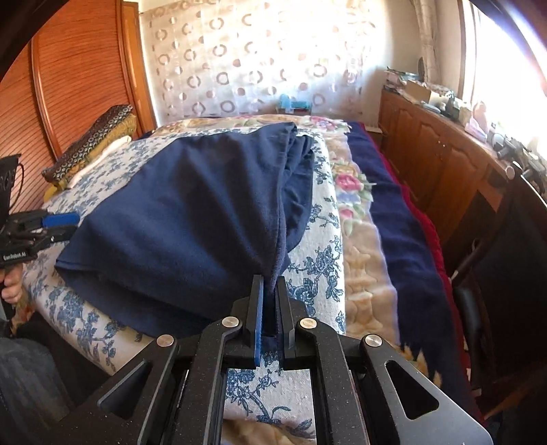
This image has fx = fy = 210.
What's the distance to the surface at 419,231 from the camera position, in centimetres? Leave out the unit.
51.6
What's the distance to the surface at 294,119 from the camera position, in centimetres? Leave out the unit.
127.5
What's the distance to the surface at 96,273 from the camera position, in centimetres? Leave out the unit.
16.1
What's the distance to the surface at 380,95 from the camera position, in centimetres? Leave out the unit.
160.3
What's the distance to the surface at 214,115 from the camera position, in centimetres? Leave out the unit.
199.8
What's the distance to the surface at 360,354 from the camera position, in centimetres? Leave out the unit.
6.2
